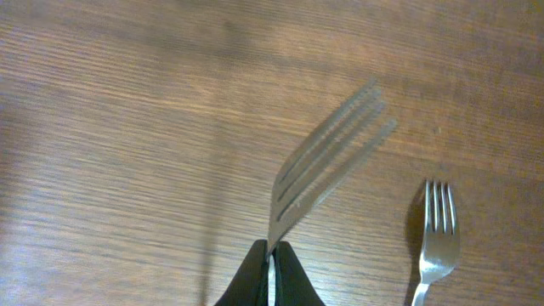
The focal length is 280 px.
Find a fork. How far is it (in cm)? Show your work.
Location: (440, 247)
Opposite edges: (422, 243), (459, 247)
Size in the image = √((459 − 422)² + (247 − 243)²) = 37 px
Real size ≈ 2.5 cm
Depth = focal length × real size ÷ size in the image = 280 × 2.5 ÷ 37 = 18.9 cm
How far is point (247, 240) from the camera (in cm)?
18.5
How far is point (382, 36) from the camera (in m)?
0.186
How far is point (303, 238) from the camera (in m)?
0.188
